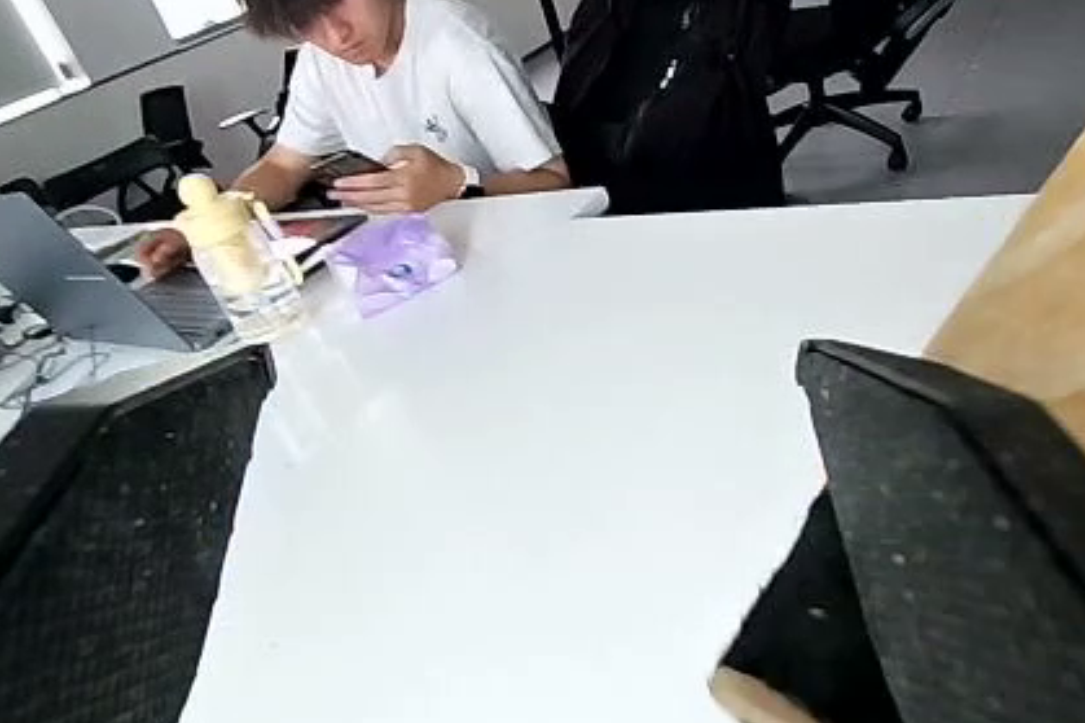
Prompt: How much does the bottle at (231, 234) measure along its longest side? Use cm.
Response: roughly 17.5 cm

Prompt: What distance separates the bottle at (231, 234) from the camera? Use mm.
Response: roughly 772 mm

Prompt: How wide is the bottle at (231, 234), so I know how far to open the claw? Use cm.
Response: roughly 8.3 cm

